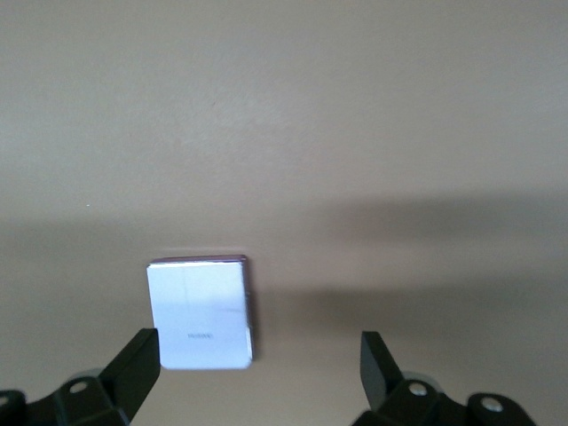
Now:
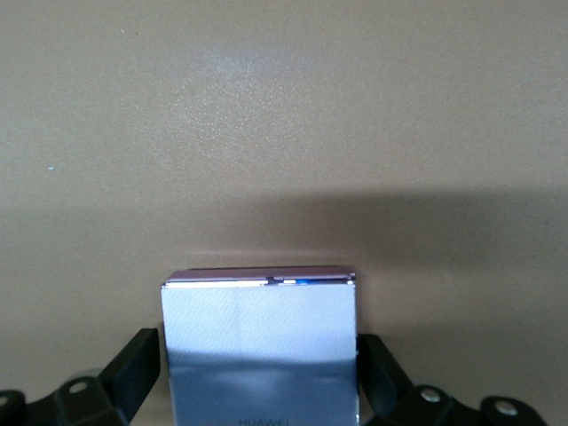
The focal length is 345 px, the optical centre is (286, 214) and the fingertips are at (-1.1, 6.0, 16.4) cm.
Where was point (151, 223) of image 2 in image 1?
[151, 225]
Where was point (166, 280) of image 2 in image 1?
[150, 263]
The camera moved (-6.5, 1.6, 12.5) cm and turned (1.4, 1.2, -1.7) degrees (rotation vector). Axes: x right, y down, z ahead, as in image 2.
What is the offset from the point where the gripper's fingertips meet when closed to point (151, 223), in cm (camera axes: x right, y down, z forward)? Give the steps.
Match in image 1: (151, 225)
Lens distortion: small
Without the rotation = (151, 225) rotated by (-1.4, -1.2, 1.7) degrees = (142, 229)
Shift in x = 142 - 151 = -9 px, too small to triangulate
Depth by eye: about 14.6 cm
Right of the camera = (x - centre x) * depth / focal length = (151 - 286) * 14.6 / 345 = -5.7 cm
Down from the camera = (y - centre y) * depth / focal length = (223 - 214) * 14.6 / 345 = 0.4 cm
Offset = (right, down, depth) - fingertips = (-5.7, 0.4, 14.6) - (-1.1, 6.0, 16.4) = (-4.6, -5.6, -1.8) cm
Between the fingers? no
